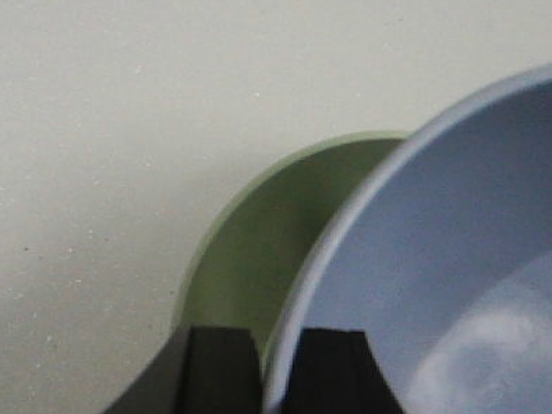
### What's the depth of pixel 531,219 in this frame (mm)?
157 mm

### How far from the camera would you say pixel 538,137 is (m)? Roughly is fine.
0.14 m

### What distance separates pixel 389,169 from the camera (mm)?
126 mm

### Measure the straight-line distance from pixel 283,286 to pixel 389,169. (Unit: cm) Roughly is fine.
11 cm

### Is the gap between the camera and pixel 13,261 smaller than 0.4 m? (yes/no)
Yes

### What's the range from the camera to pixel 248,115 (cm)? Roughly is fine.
26 cm

